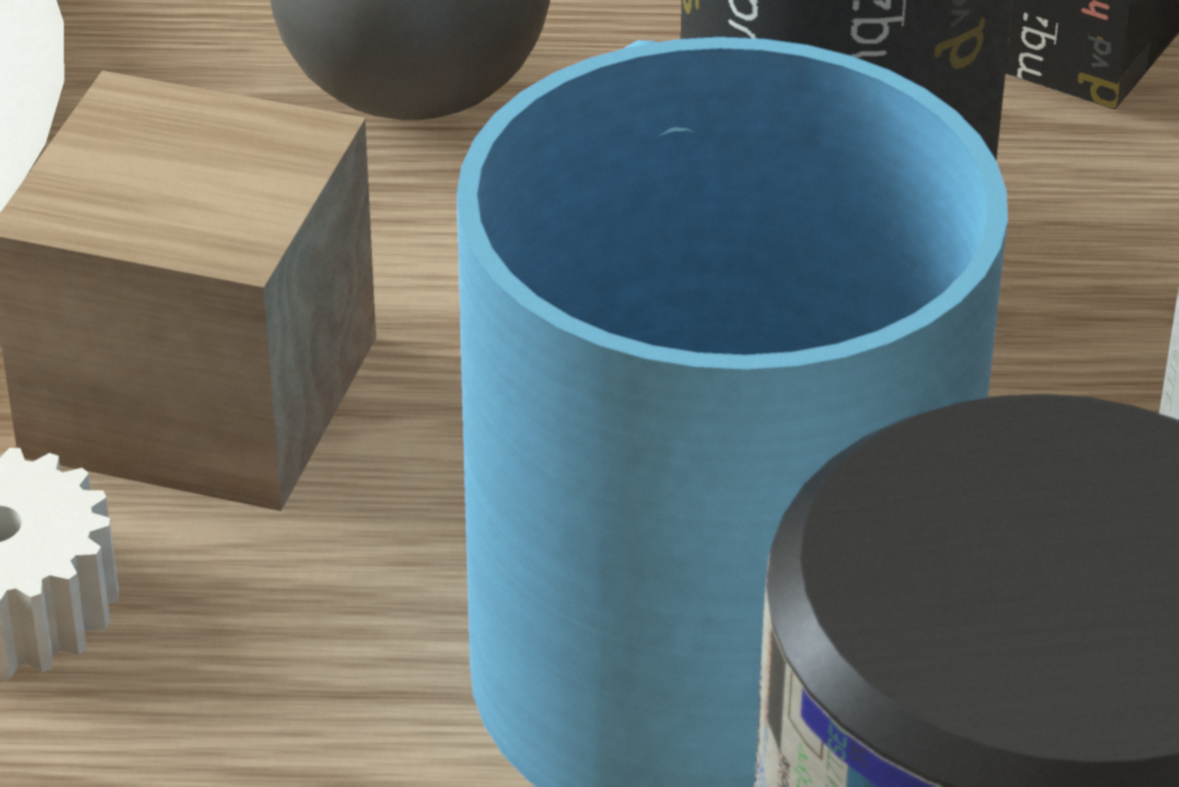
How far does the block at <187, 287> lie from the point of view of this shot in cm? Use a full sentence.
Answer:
Relative to the camera, the block at <187, 287> sits at a depth of 54.5 centimetres.
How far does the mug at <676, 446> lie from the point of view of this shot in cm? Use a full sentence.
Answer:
Relative to the camera, the mug at <676, 446> sits at a depth of 46.1 centimetres.
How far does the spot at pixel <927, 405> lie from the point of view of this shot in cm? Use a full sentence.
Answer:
Relative to the camera, the spot at pixel <927, 405> sits at a depth of 46.9 centimetres.
